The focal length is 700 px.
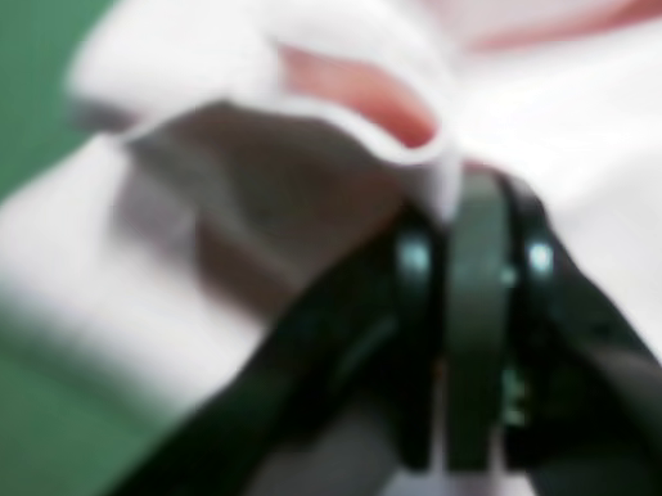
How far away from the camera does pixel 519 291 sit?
9.4 cm

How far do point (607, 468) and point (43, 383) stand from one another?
130 millimetres

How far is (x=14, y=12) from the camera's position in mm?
195

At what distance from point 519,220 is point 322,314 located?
3.4 centimetres

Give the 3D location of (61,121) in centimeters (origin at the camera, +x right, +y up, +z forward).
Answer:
(-6.3, 3.0, 18.3)

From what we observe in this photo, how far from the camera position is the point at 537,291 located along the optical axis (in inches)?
3.53

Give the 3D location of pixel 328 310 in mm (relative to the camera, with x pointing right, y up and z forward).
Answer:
(0, -8, 90)

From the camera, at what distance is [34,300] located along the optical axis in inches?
6.61

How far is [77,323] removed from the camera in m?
0.164

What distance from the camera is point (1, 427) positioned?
163 mm

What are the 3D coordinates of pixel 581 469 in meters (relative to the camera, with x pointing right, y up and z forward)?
(0.029, -0.026, 0.078)

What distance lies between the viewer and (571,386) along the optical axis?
0.080 meters

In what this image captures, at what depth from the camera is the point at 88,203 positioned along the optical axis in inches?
6.52

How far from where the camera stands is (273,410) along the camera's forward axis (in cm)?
7.2
